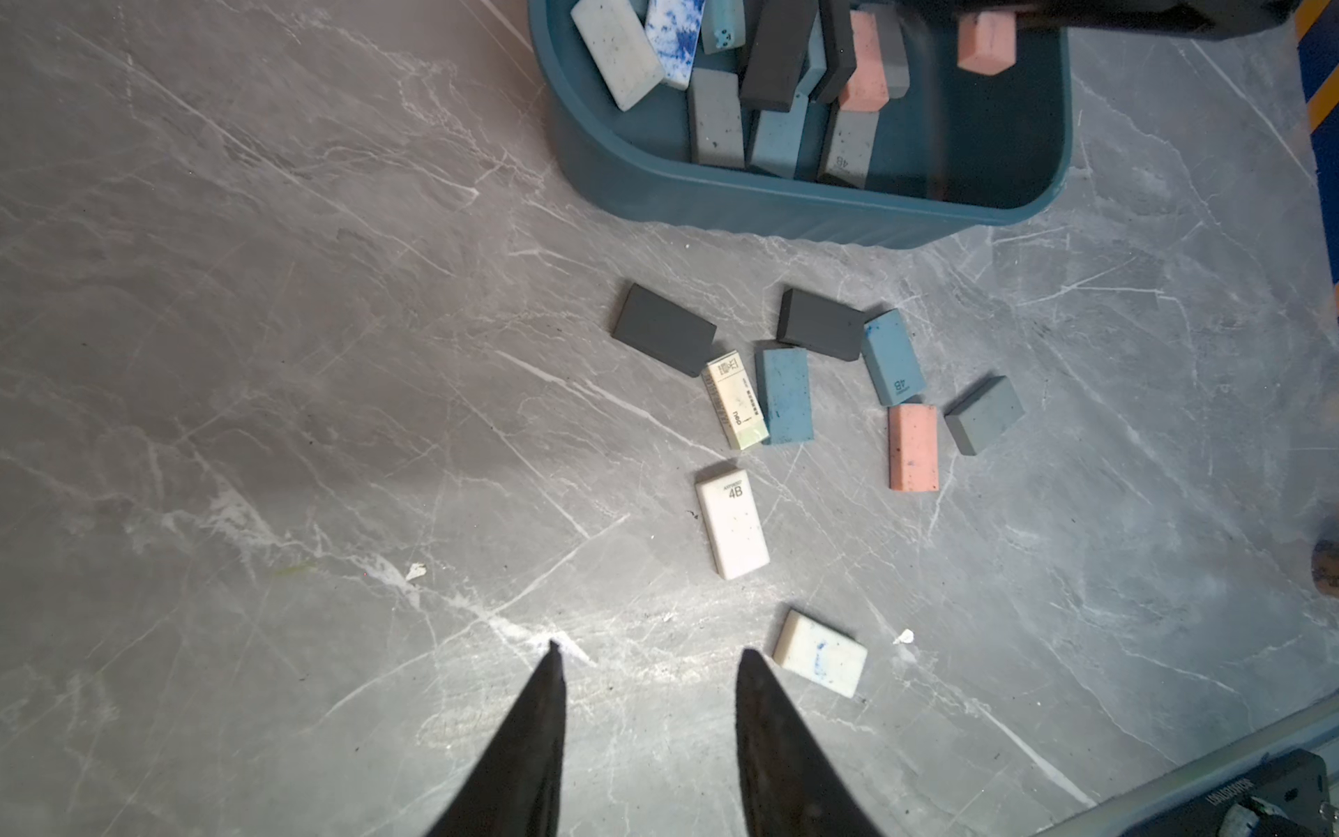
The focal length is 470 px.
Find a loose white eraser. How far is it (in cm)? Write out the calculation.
Location: (820, 653)
Endpoints: (779, 634), (862, 672)
Apparent span = sqrt((862 - 779)^2 + (672 - 634)^2) = 91 px
True span: about 4.7 cm
Distance from the camera = focal length * true span / apparent span = 470 * 4.7 / 91 = 24.3 cm
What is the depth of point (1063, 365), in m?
0.30
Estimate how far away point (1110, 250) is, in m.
0.32
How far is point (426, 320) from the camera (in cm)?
19.8
